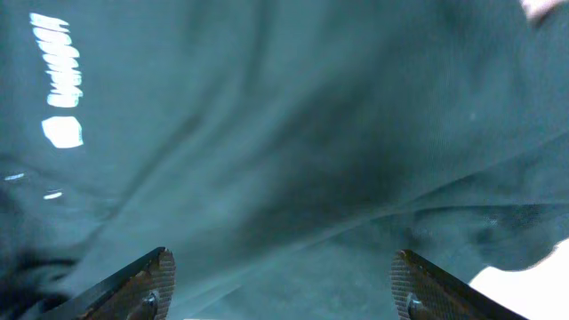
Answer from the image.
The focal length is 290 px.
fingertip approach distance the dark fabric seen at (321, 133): 4 inches.
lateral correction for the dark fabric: Right by 1 inch.
